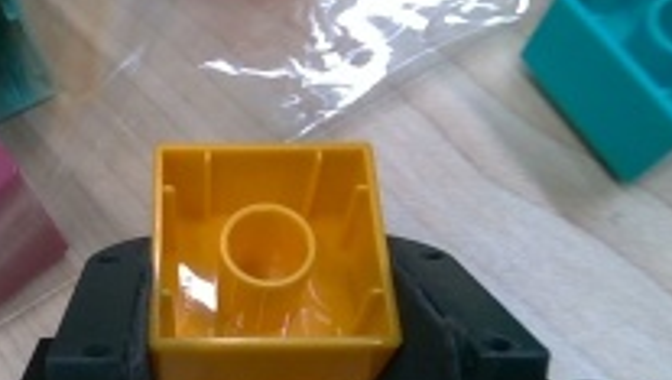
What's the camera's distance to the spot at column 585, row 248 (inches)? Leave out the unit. 5.3
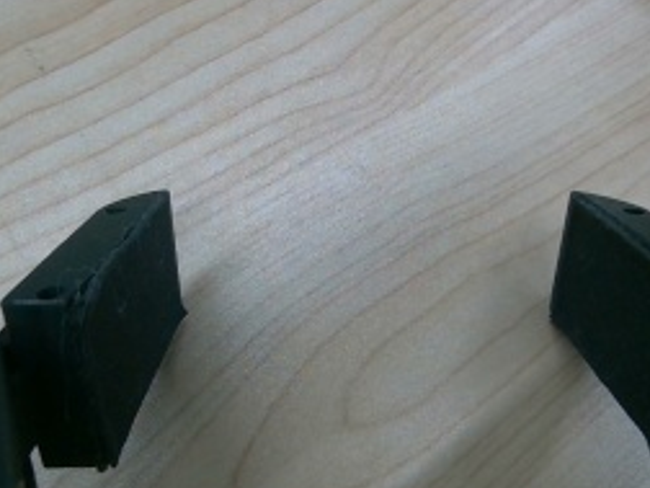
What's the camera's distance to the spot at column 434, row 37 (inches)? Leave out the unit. 5.3
